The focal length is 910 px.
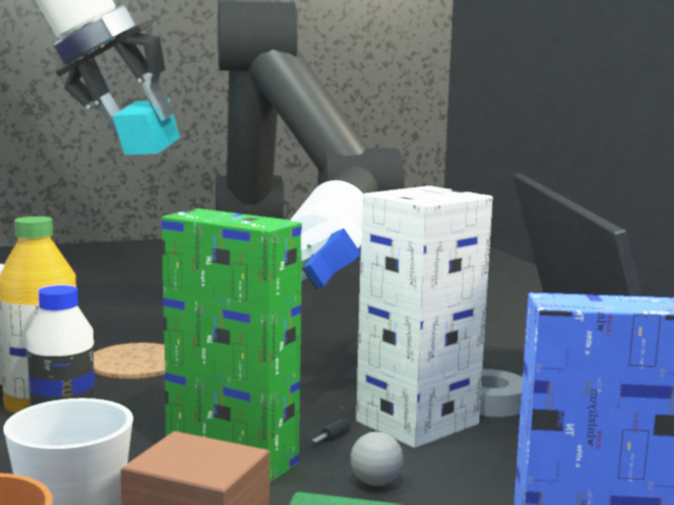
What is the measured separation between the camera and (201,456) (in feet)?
1.750

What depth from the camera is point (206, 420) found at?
663 mm

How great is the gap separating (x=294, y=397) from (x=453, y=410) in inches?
5.80

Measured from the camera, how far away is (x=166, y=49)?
1424 millimetres

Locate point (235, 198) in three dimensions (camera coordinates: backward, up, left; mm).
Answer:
(-1034, 62, 116)

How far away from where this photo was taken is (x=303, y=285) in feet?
3.947

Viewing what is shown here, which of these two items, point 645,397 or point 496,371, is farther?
point 496,371

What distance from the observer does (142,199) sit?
1459 mm

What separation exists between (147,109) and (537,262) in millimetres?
428

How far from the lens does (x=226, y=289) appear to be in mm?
632

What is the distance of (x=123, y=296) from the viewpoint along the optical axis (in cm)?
113.1

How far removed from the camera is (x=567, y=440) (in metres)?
0.505

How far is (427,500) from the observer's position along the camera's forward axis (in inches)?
24.79

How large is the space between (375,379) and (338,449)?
0.066 meters

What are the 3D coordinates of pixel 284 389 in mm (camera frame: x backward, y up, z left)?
(-648, -98, 37)

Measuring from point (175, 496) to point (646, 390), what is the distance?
26.6 cm

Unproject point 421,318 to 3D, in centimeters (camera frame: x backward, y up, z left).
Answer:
(-69.0, -5.0, -6.4)

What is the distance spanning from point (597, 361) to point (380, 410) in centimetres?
27.2

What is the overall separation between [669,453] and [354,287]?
0.715 m
